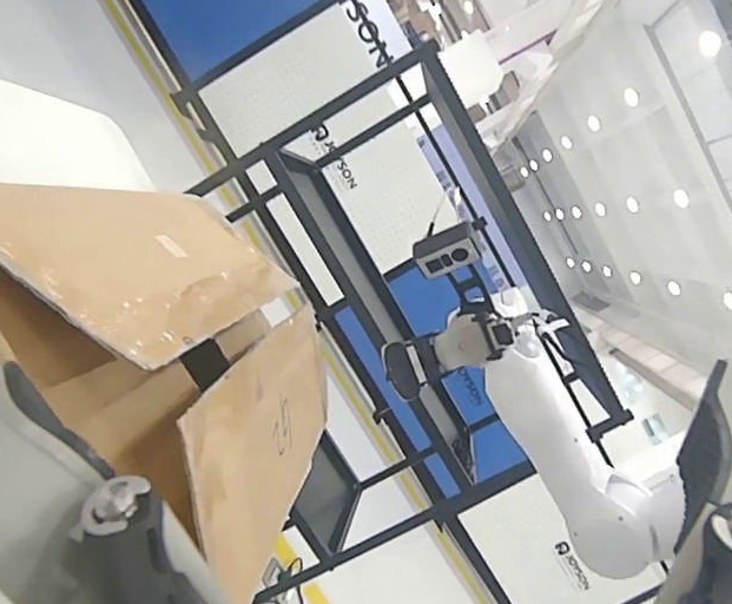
1. How far does the camera sit from the point at (659, 177)?
A: 16.03m
B: 9.57m
C: 5.72m
D: 26.84m
C
2. From the camera's point of view, is the point at (343, 483) more than 0.7m away?
A: Yes
B: No
A
3. camera to the point at (487, 493) distance pls
A: 4.27m
B: 2.21m
C: 1.14m
D: 8.25m
C
4. What's the depth of the point at (47, 65) in this frame?
A: 2.16m
B: 1.17m
A
5. Distance from camera to the point at (403, 267) minus distance to the point at (35, 230): what is it?
A: 2.09m
B: 3.01m
B
6. Tell me how far it is between the point at (35, 230) and the point at (343, 483).
A: 1.33m
B: 0.73m
A
